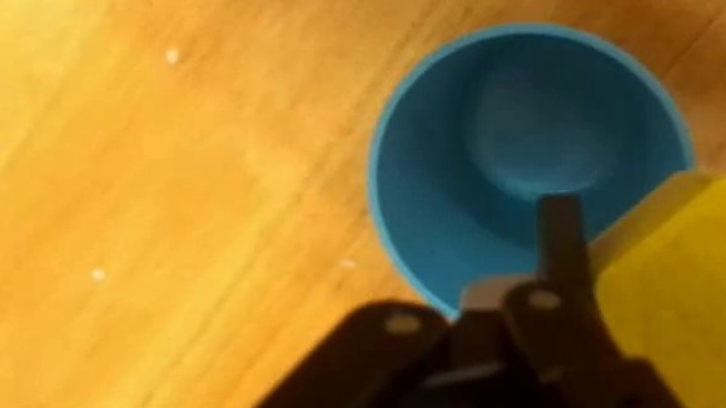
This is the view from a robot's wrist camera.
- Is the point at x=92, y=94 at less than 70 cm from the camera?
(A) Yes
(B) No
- A
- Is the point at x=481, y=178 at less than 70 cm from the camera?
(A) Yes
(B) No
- A
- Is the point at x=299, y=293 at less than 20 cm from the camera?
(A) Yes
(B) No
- B
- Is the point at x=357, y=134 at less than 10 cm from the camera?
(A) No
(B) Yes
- A
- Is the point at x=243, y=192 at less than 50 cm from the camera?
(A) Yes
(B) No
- A
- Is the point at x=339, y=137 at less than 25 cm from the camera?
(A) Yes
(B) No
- B
